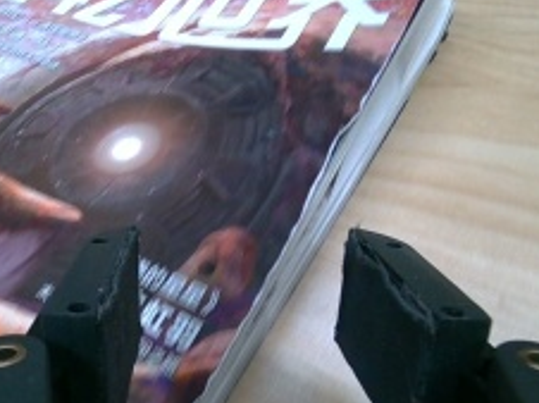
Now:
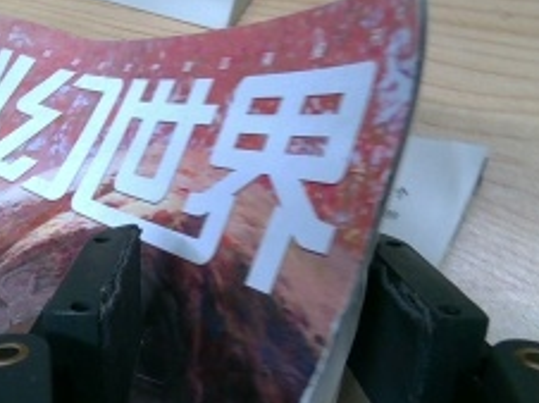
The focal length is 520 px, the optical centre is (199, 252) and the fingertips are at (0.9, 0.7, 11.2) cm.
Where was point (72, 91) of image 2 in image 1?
out of view
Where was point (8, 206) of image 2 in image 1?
[101, 40]
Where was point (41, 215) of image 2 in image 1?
[131, 44]
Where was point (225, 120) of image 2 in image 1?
out of view
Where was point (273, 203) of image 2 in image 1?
[343, 13]
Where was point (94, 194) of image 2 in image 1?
[179, 29]
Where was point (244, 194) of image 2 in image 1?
[318, 13]
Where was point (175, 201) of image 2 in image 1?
[258, 25]
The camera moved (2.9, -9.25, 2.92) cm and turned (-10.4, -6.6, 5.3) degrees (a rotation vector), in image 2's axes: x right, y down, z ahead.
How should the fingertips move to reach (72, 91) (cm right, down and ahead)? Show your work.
Match in image 1: out of view, so can't triangulate
Estimated depth ≈ 16.0 cm
Right of the camera = (x - centre x) · depth / focal length = (72 - 199) · 16.0 / 520 = -3.9 cm
Down from the camera = (y - centre y) · depth / focal length = (91 - 252) · 16.0 / 520 = -5.0 cm
From the fingertips = (right, down, depth) - fingertips = (-3.9, -5.0, 16.0) - (0.9, 0.7, 11.2) = (-4.8, -5.7, 4.8) cm
Between the fingers? no
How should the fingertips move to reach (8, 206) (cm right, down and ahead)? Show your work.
Match in image 1: (101, 40)
Lens distortion: small
Corrected for the turn = (101, 40) rotated by (10.4, 6.6, -5.3) degrees = (131, -67)
Disparity in y = -67 - 206 = -273 px
Pixels from centre = -67 - 252 = -319 px
Depth = (focal length · move down - pixels from centre · move ahead) / disparity = (520 · (-9.25) - (-319) · 2.92) / (-273) = (-4810 - (-931.48)) / (-273) = -3878.52 / (-273) = 14.2 cm
Right of the camera = (x - centre x) · depth / focal length = (8 - 199) · 14.2 / 520 = -5.2 cm
Down from the camera = (y - centre y) · depth / focal length = (206 - 252) · 14.2 / 520 = -1.3 cm
From the fingertips = (right, down, depth) - fingertips = (-5.2, -1.3, 14.2) - (0.9, 0.7, 11.2) = (-6.1, -2.0, 3.0) cm
Between the fingers? no
